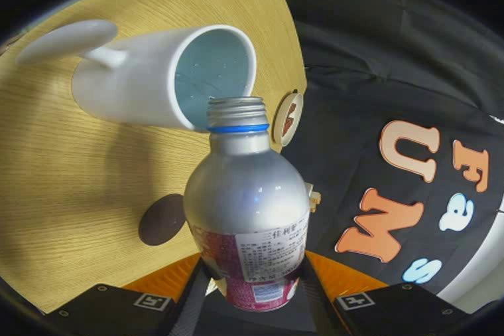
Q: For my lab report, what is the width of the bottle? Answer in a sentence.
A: It's about 2.5 in across.
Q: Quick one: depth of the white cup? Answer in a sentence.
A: I'd say 2.9 in.
